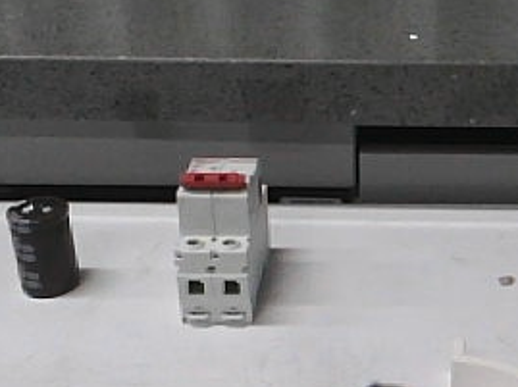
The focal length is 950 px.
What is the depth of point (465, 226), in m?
0.567
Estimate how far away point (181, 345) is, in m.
0.458
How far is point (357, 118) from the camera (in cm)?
55.5
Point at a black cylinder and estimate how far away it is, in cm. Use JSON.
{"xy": [39, 220], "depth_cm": 47.8}
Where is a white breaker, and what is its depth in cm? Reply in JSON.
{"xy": [222, 199], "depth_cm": 46.1}
